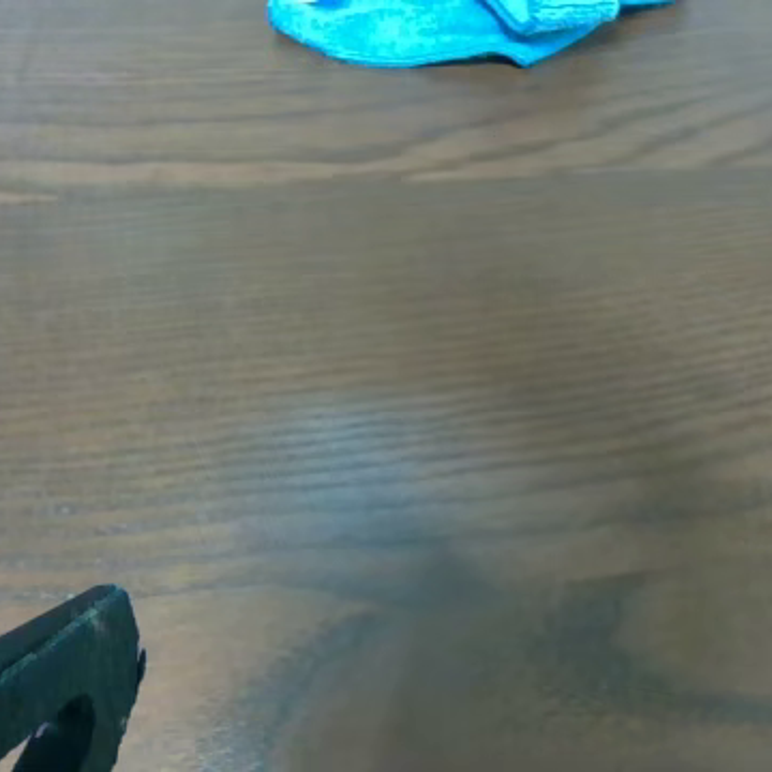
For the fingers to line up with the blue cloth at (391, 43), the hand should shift 3.7 centimeters to the left.
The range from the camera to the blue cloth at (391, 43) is 33.9 centimeters.
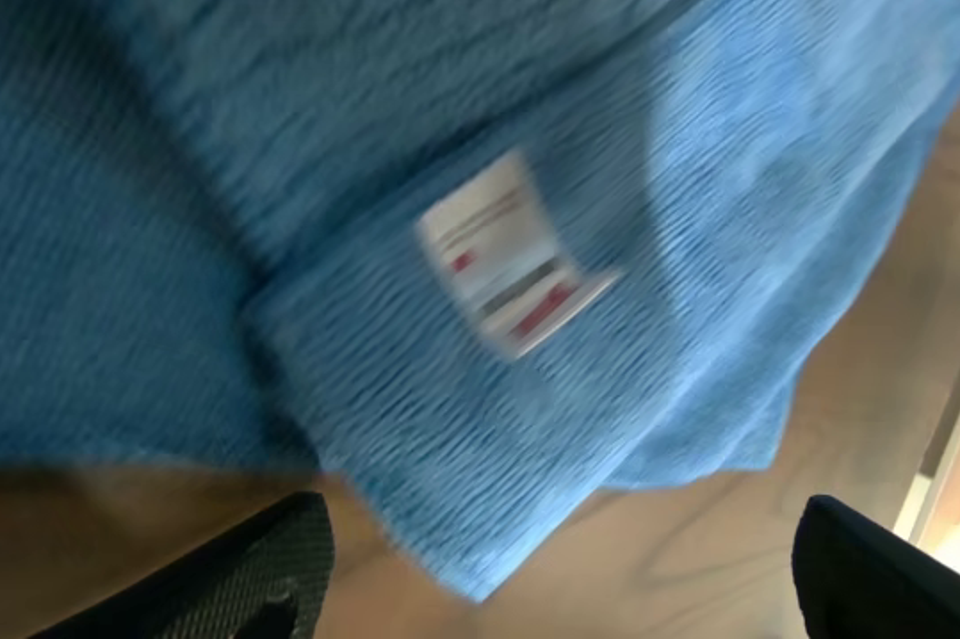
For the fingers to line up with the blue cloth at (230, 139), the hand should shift 3.8 centimeters to the left.
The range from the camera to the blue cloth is 6.9 centimeters.
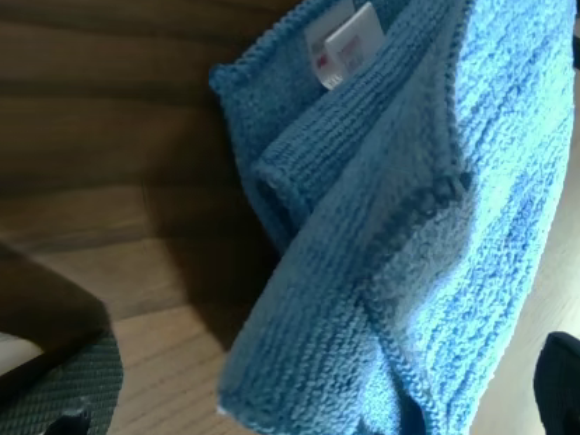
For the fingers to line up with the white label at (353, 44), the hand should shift 0.8 centimeters to the right.
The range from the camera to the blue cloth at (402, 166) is 9.3 centimeters.
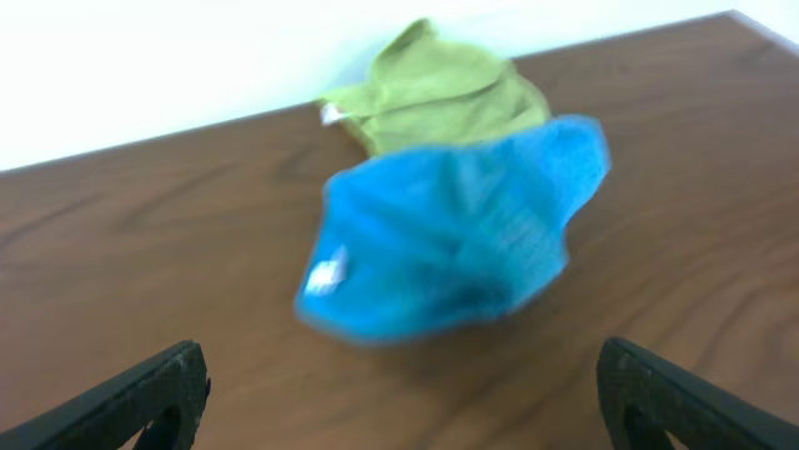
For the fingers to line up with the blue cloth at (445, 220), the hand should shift 3.2 centimeters to the right.
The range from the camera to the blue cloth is 27.0 centimeters.
